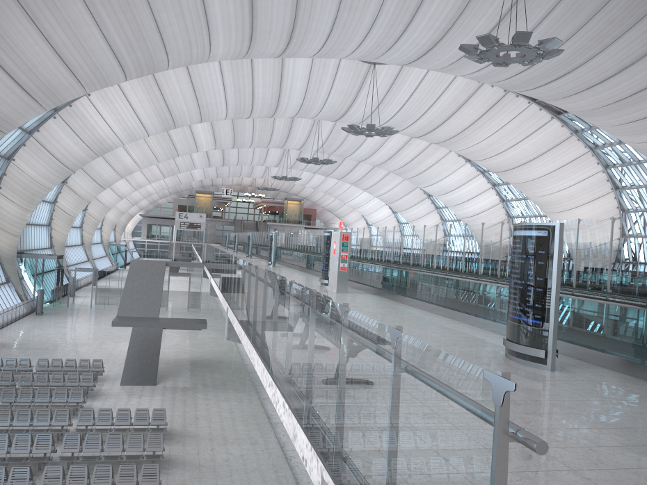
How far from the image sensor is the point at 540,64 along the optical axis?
1278 inches

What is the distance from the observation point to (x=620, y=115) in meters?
35.8

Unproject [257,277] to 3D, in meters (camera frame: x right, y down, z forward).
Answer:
(-0.89, 0.47, 8.34)

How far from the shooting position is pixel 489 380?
6.35 ft

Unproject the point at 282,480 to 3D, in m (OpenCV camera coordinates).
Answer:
(-1.09, 6.38, 16.55)

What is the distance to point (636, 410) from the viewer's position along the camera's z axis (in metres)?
5.95

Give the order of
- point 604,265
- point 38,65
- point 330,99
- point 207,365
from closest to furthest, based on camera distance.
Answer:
point 604,265 → point 38,65 → point 207,365 → point 330,99

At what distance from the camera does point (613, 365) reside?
26.5 ft

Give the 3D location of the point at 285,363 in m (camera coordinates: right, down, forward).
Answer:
(-0.35, 1.12, 5.68)

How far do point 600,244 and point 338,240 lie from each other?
8687mm

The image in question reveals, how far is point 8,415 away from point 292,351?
55.2ft

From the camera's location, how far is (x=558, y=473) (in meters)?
4.08

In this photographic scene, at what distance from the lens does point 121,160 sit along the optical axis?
6169cm

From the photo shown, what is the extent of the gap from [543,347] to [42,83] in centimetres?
2583

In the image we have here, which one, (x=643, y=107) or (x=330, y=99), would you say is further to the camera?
(x=330, y=99)

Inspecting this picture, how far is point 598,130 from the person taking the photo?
45.7m

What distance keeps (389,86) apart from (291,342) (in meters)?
42.4

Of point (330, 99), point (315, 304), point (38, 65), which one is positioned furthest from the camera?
point (330, 99)

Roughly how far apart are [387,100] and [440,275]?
35.3 m

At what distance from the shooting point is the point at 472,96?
46.1m

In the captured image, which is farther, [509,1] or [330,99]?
[330,99]

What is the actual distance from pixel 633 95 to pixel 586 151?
15887 mm

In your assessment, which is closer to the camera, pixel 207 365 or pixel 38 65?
pixel 38 65
